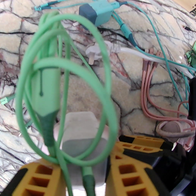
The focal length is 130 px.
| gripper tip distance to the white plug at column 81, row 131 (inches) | 0.8 |
